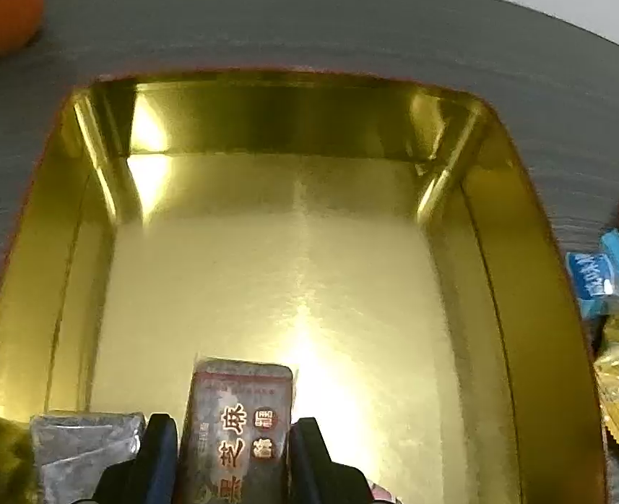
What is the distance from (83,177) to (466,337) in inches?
6.55

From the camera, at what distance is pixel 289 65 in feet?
0.824

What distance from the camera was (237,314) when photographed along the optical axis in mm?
158

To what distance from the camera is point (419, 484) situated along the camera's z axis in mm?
136

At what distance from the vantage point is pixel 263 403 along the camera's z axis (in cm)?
11.9

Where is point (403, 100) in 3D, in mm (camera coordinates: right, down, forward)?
(41, -64, 179)

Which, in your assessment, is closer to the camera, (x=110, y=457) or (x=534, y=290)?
(x=110, y=457)

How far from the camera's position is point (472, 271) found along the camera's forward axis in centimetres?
18.3

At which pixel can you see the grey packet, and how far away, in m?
(84, 443), 0.101 m

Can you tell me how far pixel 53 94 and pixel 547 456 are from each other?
0.299 metres

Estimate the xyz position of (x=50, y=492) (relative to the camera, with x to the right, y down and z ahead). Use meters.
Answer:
(-0.067, 0.063, 0.092)

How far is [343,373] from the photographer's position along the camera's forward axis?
15.3 cm

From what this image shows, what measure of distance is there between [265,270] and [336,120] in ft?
0.240

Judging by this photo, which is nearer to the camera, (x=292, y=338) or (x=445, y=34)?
(x=292, y=338)

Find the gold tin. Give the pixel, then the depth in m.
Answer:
(547, 328), 0.140 m

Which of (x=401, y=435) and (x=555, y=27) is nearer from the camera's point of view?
(x=401, y=435)

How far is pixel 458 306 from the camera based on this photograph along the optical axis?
17.3 cm

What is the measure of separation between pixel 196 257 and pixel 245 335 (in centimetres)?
3.7

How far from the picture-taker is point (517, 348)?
15.8cm
